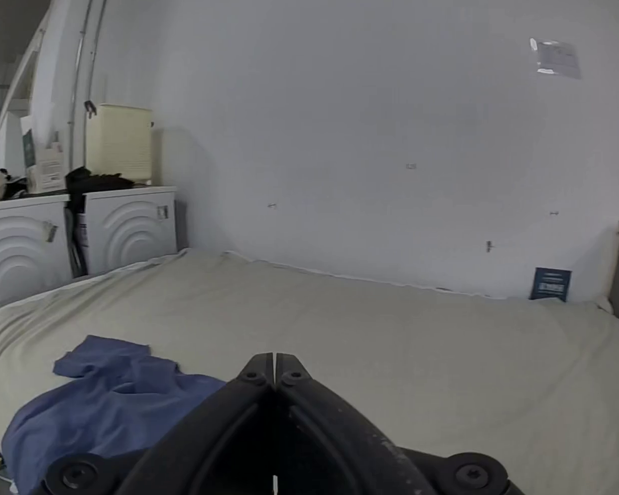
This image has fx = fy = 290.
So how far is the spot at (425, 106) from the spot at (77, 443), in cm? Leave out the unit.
138.8
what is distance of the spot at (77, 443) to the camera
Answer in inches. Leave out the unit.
10.4
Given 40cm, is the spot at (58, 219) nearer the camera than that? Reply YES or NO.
NO
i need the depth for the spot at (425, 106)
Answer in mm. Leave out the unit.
993
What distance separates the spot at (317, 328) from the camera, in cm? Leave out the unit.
72.5
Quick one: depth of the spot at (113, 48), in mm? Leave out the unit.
1552
